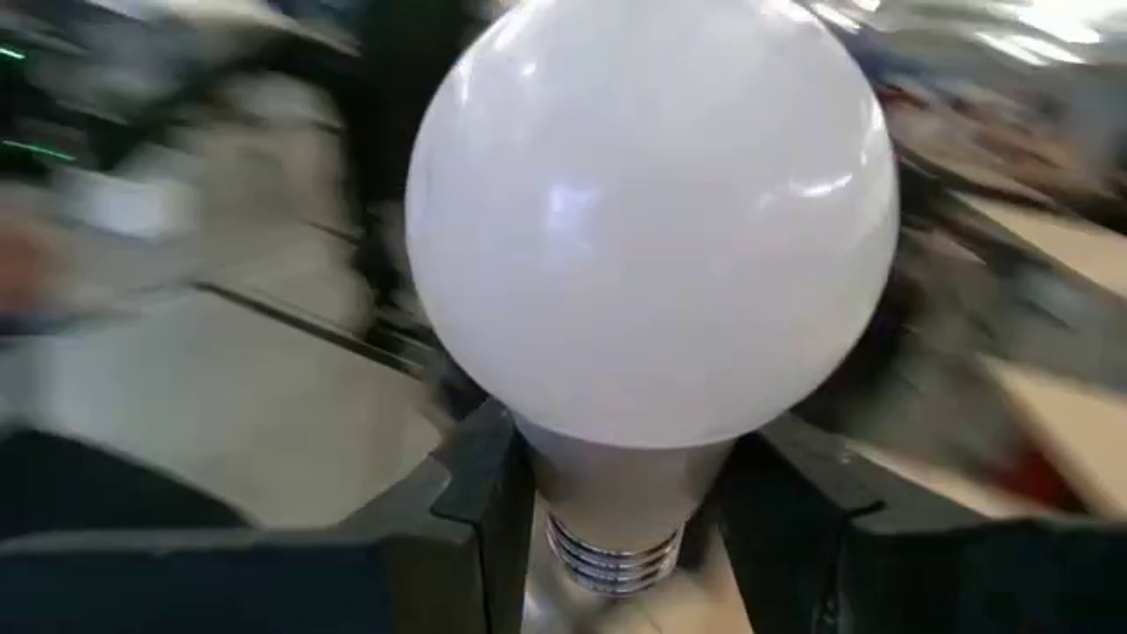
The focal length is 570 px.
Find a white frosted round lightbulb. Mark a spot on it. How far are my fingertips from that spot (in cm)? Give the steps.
Where the fingertips would meet: pixel (618, 415), depth ≈ 10.9 cm
White frosted round lightbulb: pixel (652, 187), depth ≈ 5.7 cm
Forward = object depth - fingertip depth = 5.7 - 10.9 = -5.2 cm
Right of the fingertips ≈ -0.2 cm
Down from the fingertips ≈ -3.2 cm
Total distance = √(forward² + right² + down²) = √((-5.2)² + (-0.2)² + (-3.2)²) = 6.1 cm
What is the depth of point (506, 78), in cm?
6.2
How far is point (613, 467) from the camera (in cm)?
7.5
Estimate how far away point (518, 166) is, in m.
0.06
